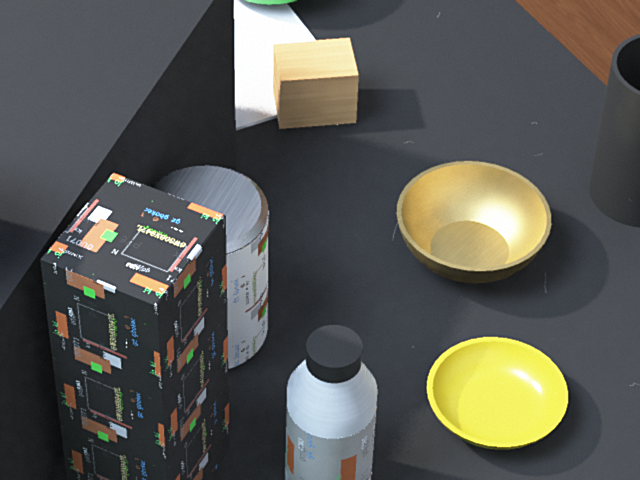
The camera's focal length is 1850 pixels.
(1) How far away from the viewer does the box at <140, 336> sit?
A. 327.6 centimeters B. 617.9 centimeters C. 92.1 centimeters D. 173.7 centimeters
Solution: C
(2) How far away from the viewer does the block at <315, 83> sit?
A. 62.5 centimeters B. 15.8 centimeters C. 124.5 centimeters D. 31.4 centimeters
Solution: C
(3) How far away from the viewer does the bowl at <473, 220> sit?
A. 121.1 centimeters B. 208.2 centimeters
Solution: A
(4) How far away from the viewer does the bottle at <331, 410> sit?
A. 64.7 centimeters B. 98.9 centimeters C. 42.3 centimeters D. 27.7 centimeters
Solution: B
